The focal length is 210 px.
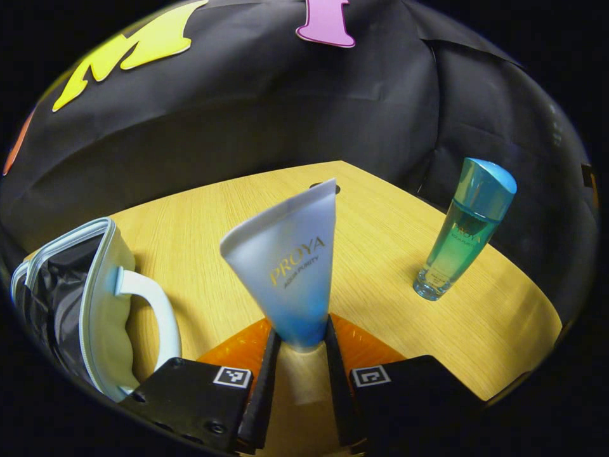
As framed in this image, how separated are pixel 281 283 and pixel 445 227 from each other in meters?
0.122

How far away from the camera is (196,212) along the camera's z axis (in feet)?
0.922

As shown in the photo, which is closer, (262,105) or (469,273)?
(469,273)

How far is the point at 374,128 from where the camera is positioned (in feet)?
1.484

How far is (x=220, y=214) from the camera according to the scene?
0.278 metres

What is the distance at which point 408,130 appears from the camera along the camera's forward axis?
0.498 m

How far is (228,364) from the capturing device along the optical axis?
6.9 centimetres

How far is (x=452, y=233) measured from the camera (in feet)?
0.364

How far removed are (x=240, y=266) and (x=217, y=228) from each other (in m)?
0.204

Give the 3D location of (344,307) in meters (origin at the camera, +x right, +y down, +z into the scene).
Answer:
(0.033, 0.076, 0.156)

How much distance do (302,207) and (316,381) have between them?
131 mm

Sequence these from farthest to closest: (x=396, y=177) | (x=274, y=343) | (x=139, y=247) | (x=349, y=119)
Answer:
(x=396, y=177) → (x=349, y=119) → (x=139, y=247) → (x=274, y=343)

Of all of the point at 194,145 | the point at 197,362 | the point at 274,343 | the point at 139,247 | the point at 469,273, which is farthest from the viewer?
the point at 194,145

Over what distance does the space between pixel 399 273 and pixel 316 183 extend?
0.789ft

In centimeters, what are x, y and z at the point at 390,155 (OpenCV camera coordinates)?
(25.9, -25.2, 53.2)

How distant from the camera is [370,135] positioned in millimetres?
462

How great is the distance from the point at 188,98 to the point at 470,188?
1.344ft

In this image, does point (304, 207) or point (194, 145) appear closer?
point (304, 207)

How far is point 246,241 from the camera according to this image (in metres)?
0.067

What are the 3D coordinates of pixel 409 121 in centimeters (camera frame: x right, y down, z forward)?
(32.4, -37.9, 47.9)

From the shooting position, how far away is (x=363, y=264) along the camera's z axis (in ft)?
0.646

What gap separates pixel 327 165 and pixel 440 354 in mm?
445

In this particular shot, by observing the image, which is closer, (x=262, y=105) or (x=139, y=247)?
(x=139, y=247)
